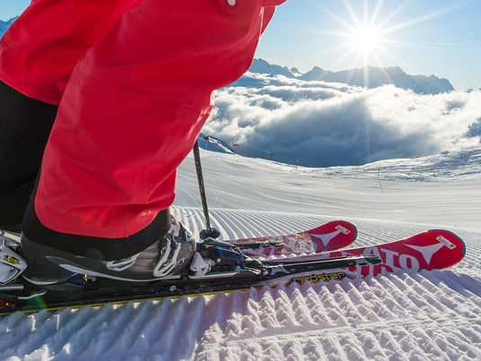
How far does the black ski boot near [118, 270] lie from the point of view of this shot?
[a] 59.9 inches [b] 29.7 inches [c] 244.0 inches [d] 120.9 inches
b
is the red ski near [404, 253] behind the ski pole near [203, 195] depth-wise
[a] No [b] Yes
a
Estimate the distance between the camera and point [37, 255].
[a] 58.2 inches [b] 40.8 inches [c] 28.7 inches
c
Which object lies further away from the lens, point [118, 128] or point [9, 284]?
[a] point [118, 128] [b] point [9, 284]
b
What's the straight distance from the black ski boot near [118, 270] over to the ski pole near [203, 195]?
[a] 29.3 inches [b] 61.8 inches [c] 130.7 inches
a
Give the depth of point [200, 273] relative to the camera.
[a] 34.1 inches [b] 21.0 inches
a
